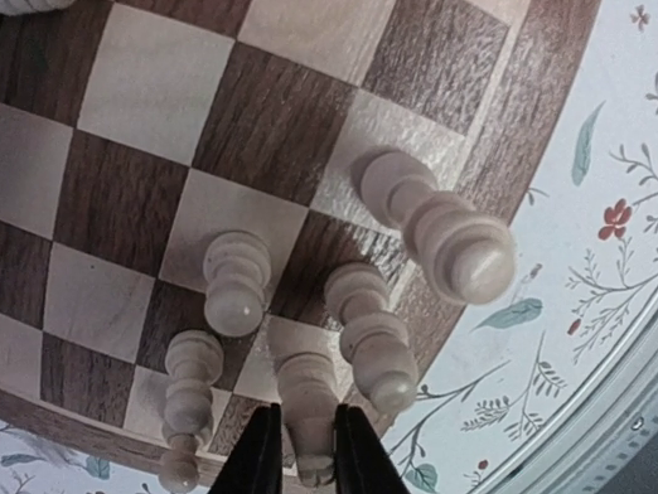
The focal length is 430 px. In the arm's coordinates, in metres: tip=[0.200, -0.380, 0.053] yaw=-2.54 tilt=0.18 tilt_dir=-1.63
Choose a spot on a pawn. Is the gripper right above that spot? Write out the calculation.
Pawn: pixel (194, 359)
Spot straight below the gripper: (309, 422)
Offset right in the image ≈ -0.027 m
Offset up in the image ≈ 0.010 m
Image right, in the arm's axes = (cos(yaw), sin(yaw)) = (cos(-2.54), sin(-2.54)) = (-0.824, -0.566)
Image up, in the arm's axes = (-sin(yaw), cos(yaw)) = (0.566, -0.824)
Move = offset right × image right + offset up × image up = -0.027 × (-0.824, -0.566) + 0.010 × (0.566, -0.824) = (0.028, 0.007) m
Goal = tip + move = (0.200, -0.380) + (0.028, 0.007) = (0.228, -0.373) m
Length of the move = √(0.028² + 0.007²) = 0.029 m
Lined up (within 0.02 m)? 0.029 ≥ 0.02, so no
